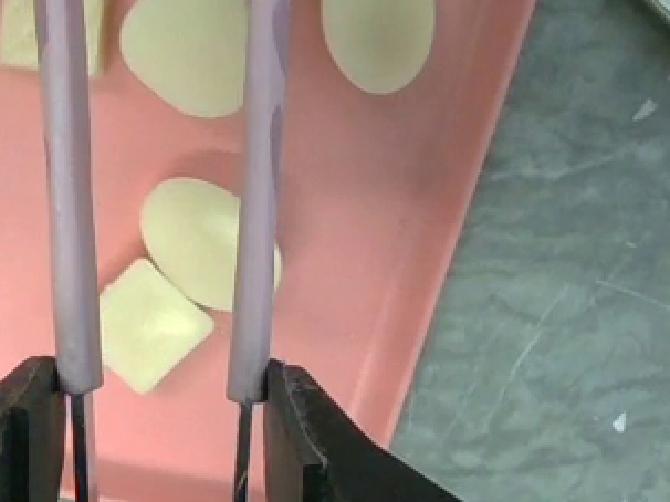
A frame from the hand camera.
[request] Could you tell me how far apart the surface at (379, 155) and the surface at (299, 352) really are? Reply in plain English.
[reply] Straight line: 5.8 cm.
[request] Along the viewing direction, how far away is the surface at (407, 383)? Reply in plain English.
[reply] 26.8 cm from the camera.
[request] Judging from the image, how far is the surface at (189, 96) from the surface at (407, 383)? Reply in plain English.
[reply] I'd say 10.0 cm.
